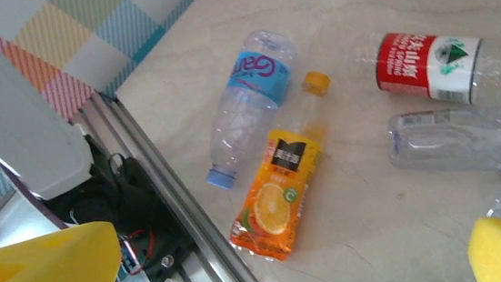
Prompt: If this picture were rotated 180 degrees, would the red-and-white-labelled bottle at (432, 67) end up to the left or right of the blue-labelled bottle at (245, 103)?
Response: Left

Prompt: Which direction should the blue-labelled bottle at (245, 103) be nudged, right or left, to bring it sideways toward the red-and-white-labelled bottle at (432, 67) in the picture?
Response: Right

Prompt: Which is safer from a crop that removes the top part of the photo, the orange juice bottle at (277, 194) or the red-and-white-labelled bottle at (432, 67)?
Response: The orange juice bottle

